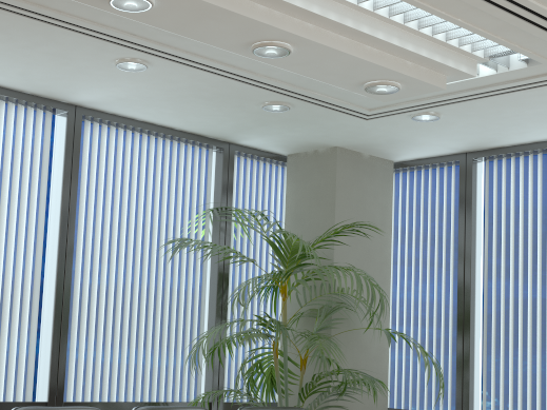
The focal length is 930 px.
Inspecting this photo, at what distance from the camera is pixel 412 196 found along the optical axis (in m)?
8.84

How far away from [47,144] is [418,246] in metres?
3.59

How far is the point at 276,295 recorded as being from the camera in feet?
26.6

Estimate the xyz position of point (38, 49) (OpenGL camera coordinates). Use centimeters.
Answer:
(-147, 98, -574)

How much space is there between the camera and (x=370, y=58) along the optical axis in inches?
207

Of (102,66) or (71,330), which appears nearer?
(102,66)

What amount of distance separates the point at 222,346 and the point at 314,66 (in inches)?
108

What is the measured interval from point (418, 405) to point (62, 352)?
10.9 feet

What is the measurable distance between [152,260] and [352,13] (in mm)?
3332

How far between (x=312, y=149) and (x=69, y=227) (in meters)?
2.47

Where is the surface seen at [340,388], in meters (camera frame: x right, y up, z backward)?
(0.53, -1.46, -7.45)

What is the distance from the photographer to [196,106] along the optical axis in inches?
277

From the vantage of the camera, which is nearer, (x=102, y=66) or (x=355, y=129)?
(x=102, y=66)

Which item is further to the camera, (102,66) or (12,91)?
(12,91)

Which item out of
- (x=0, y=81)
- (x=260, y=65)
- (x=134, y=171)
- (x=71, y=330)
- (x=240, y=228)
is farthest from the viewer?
(x=240, y=228)

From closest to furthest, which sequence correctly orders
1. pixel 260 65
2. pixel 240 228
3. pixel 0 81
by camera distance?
pixel 260 65
pixel 0 81
pixel 240 228

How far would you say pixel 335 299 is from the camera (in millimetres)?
8050

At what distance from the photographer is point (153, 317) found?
763 cm

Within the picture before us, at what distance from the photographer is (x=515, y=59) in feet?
19.4

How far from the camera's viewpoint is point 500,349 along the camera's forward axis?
7979mm

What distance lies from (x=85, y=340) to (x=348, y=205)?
2623mm

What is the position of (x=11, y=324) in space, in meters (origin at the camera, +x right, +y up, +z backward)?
(-1.93, -0.88, -6.68)

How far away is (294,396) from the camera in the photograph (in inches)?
321
